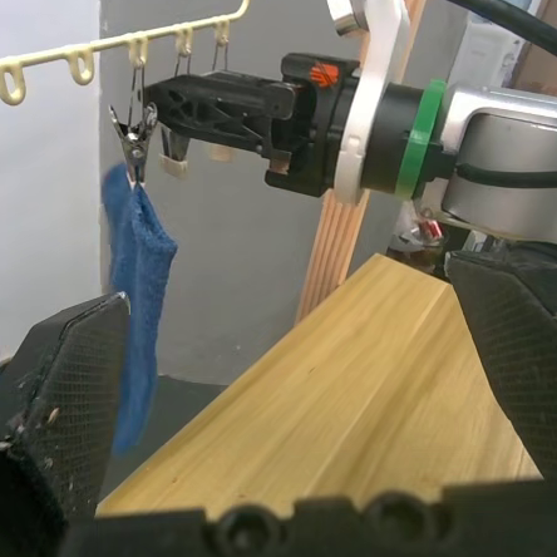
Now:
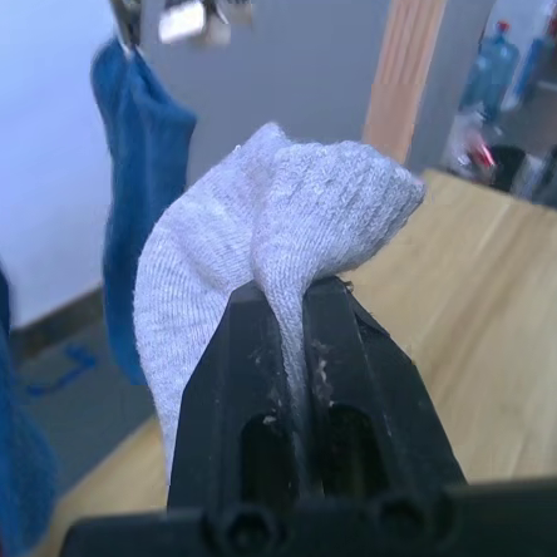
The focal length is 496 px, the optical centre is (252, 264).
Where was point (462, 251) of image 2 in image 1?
[399, 333]
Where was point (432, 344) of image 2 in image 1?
[369, 419]
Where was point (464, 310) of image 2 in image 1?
[397, 389]
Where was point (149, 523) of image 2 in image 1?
on the gripper
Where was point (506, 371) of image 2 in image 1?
[429, 447]
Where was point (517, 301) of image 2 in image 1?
[443, 382]
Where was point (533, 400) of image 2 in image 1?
[451, 474]
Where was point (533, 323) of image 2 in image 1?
[455, 402]
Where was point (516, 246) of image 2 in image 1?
[446, 330]
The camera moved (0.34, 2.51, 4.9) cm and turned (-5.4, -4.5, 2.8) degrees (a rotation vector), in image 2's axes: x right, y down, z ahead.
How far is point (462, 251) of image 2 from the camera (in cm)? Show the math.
In image 1: (399, 333)
Lens distortion: small
With the camera's turn undone = (399, 333) rotated by (5.4, 4.5, -2.8) degrees = (443, 279)
Disparity in y = 279 - 251 = 28 px
Pixels from centre = 279 - 264 = 15 px
Depth = (focal length · move down - pixels from centre · move ahead) / disparity = (496 · 2.51 - 15 · 4.9) / 28 = (1244.96 - 73.5) / 28 = 1171.46 / 28 = 41.8 cm
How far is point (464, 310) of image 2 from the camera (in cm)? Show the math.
In image 1: (397, 389)
Lens distortion: small
With the camera's turn undone = (397, 389) rotated by (5.4, 4.5, -2.8) degrees = (442, 335)
Disparity in y = 335 - 310 = 25 px
Pixels from centre = 335 - 264 = 71 px
Depth = (focal length · move down - pixels from centre · move ahead) / disparity = (496 · 2.51 - 71 · 4.9) / 25 = (1244.96 - 347.9) / 25 = 897.06 / 25 = 35.9 cm
